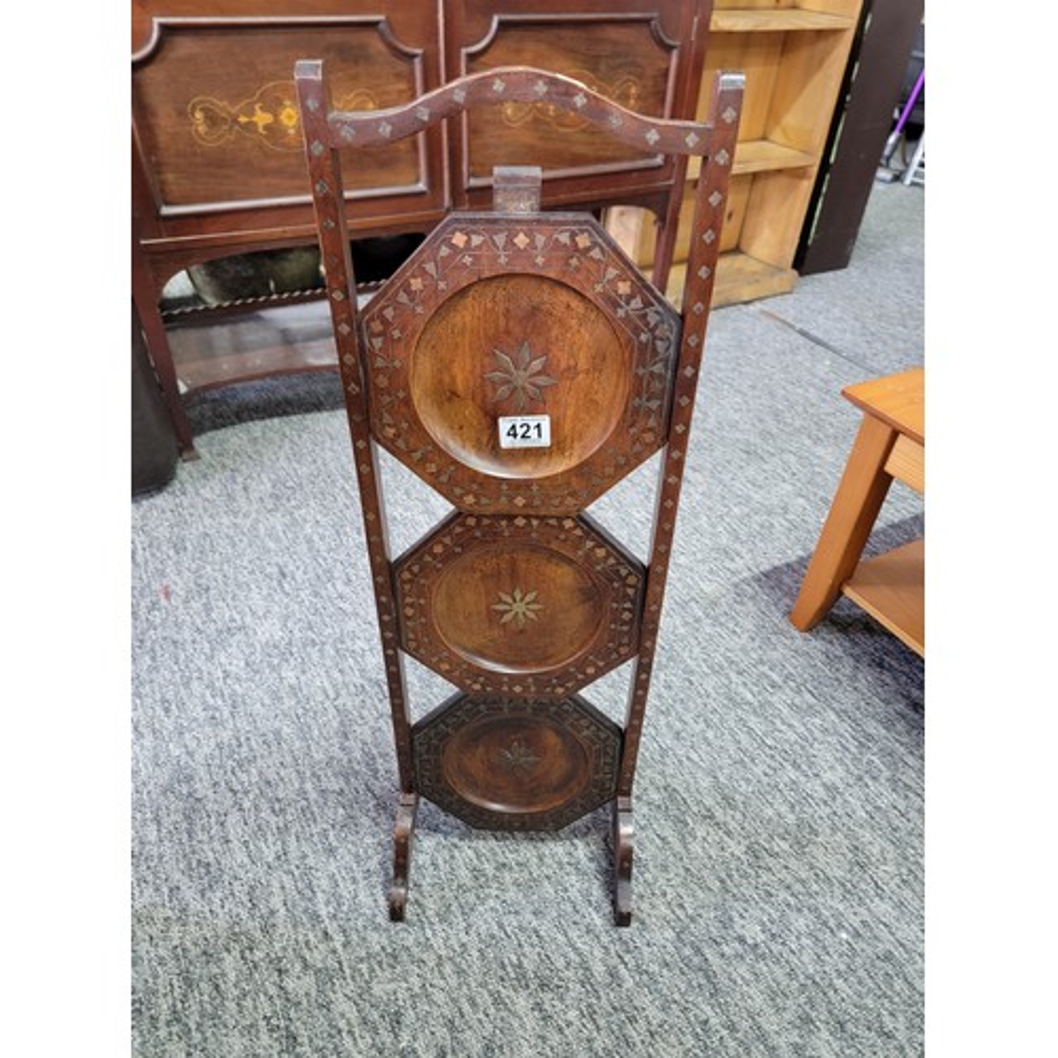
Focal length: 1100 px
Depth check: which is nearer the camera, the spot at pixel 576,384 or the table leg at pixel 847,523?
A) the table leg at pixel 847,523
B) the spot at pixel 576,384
B
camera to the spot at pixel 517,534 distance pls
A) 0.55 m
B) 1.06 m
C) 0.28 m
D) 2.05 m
B
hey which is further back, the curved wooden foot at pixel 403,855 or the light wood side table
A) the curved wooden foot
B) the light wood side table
B
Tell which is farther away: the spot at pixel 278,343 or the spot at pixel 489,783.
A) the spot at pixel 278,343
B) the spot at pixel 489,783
A
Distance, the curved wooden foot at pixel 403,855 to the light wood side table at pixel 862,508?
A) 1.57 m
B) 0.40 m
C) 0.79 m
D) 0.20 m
C
